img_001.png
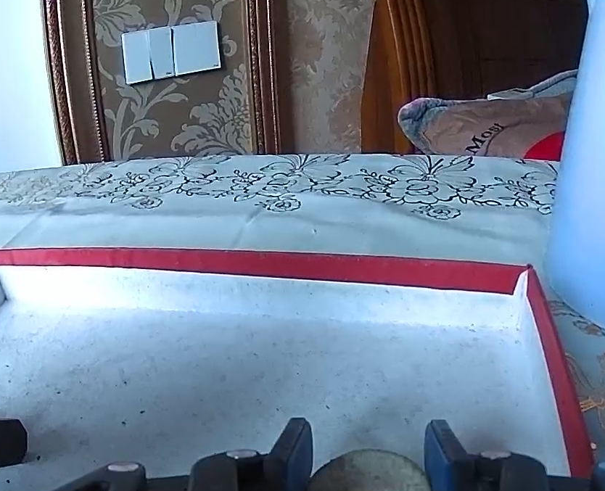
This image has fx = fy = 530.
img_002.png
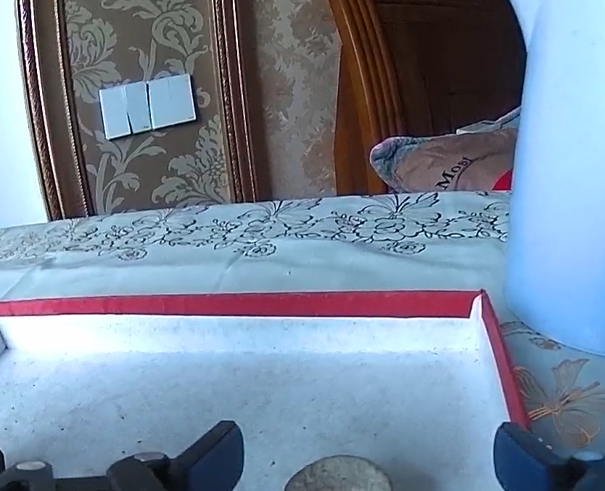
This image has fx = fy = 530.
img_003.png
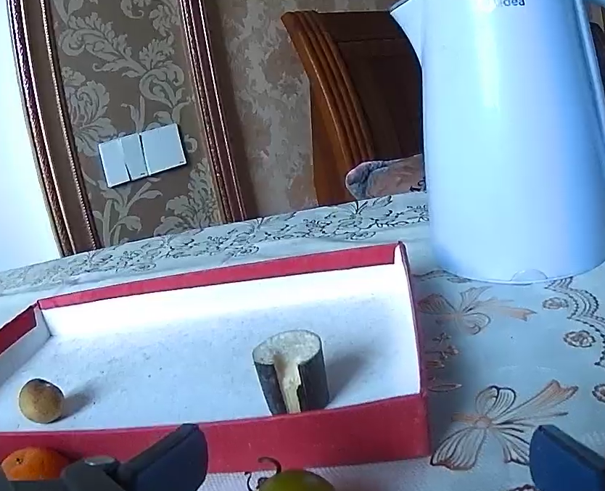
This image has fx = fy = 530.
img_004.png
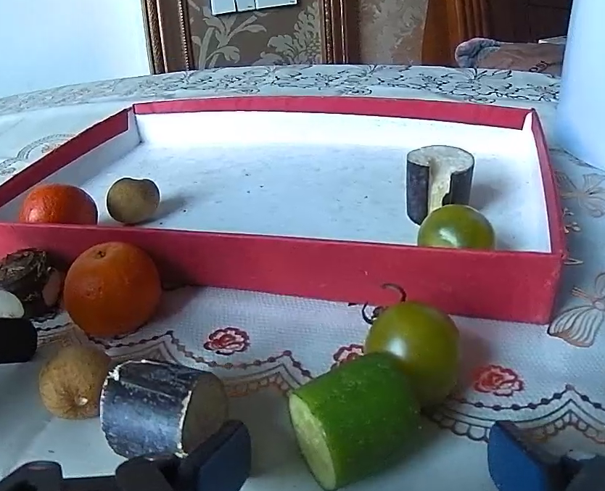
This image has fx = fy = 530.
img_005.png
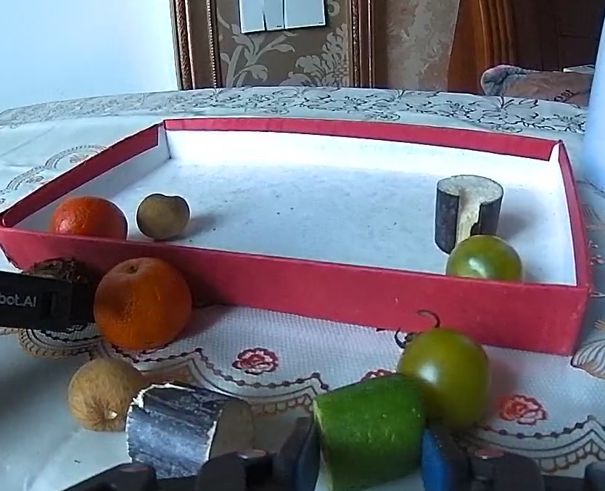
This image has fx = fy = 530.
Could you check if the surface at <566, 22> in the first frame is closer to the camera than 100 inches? yes
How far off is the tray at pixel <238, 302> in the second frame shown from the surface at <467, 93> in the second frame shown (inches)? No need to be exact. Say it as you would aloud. forty-five inches
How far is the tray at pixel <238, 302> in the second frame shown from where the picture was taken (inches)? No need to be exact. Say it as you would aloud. twelve inches
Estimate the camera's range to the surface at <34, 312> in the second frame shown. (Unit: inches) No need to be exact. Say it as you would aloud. twelve inches
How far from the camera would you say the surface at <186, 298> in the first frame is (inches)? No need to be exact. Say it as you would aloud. eleven inches
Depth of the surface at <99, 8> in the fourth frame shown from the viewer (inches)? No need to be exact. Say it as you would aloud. thirty-six inches
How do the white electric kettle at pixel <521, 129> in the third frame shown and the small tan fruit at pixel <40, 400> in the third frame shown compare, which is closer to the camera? the small tan fruit
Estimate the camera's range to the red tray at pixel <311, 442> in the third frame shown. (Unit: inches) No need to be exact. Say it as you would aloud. eight inches
